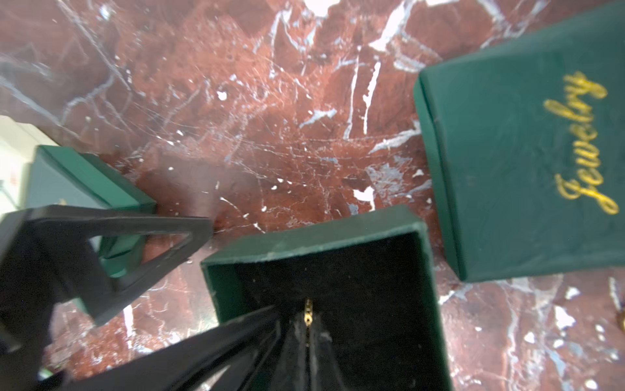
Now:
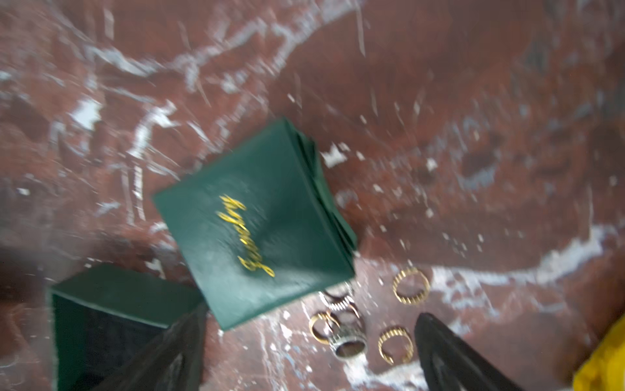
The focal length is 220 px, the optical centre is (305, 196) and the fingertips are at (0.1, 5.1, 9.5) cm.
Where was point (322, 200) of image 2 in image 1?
out of view
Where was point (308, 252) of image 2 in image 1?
out of view
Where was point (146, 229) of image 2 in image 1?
[366, 146]
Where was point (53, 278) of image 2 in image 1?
[228, 199]
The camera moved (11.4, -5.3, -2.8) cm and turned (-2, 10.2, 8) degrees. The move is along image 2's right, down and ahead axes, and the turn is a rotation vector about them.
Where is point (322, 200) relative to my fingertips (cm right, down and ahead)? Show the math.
In image 1: out of view, so can't triangulate
Depth by eye: about 11.1 cm
Right of the camera = (x - centre x) * depth / focal length = (322 - 305) * 11.1 / 220 = 0.9 cm
Down from the camera = (y - centre y) * depth / focal length = (200 - 196) * 11.1 / 220 = 0.2 cm
Offset = (right, down, depth) - fingertips = (0.9, 0.2, 11.1) - (0.1, 5.1, 9.5) = (0.8, -4.9, 1.6) cm
Between the fingers? no
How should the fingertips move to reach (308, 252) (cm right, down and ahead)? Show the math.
In image 1: out of view, so can't triangulate
Depth by eye: about 11.3 cm
Right of the camera: about 0.1 cm
Down from the camera: about 2.7 cm
Offset = (right, down, depth) - fingertips = (0.1, 2.7, 11.3) - (0.1, 5.1, 9.5) = (0.0, -2.4, 1.8) cm
Between the fingers? no
